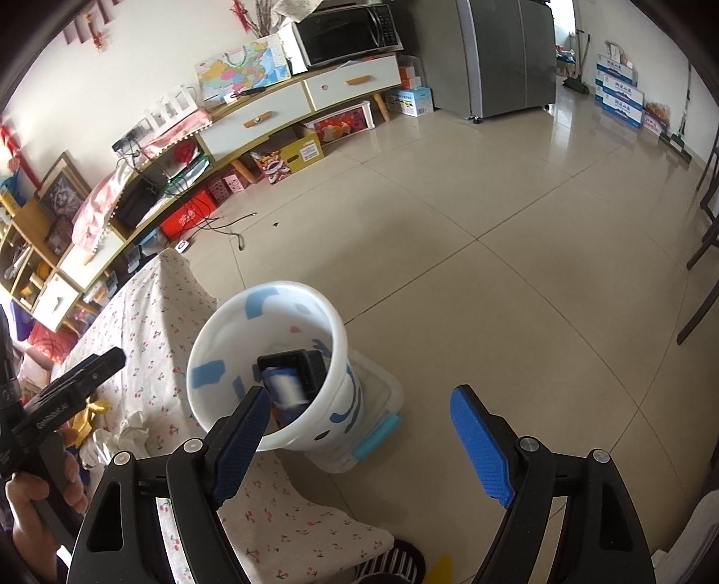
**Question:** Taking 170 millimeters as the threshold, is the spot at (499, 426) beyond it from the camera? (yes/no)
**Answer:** No

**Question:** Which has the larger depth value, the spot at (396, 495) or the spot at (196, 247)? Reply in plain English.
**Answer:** The spot at (196, 247) lies farther out.

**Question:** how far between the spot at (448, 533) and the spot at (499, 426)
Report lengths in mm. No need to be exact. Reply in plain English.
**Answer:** roughly 459 millimeters

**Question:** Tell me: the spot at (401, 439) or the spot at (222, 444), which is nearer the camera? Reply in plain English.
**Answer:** I'd say the spot at (222, 444).

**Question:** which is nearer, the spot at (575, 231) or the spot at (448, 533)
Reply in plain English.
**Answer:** The spot at (448, 533) is in front.

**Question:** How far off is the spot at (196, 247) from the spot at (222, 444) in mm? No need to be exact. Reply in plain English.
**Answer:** Roughly 1151 millimeters.

